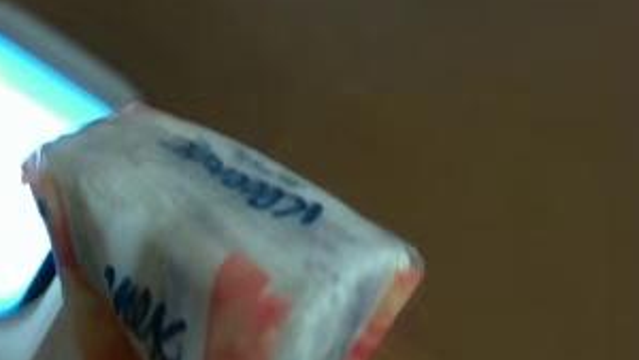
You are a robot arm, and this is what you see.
is the point at <130, 9> more distant from the lens than the point at <326, 284>
(yes/no)
Yes.
What's the camera's distance to the point at <388, 137> (mm)?
The point at <388, 137> lies at roughly 350mm from the camera.
What's the camera's distance to the point at <211, 346> (mm)?
The point at <211, 346> has a depth from the camera of 76mm.
Compared with the point at <22, 277>, is the point at <280, 288> closer to the camera? (yes/no)
Yes.
Give the depth of the point at <503, 248> relative to the camera. In mm, please.
The point at <503, 248> has a depth from the camera of 394mm.
What's the length of the vector from the point at <130, 9> to the point at <326, 284> (mm)?
The distance from the point at <130, 9> to the point at <326, 284> is 280mm.
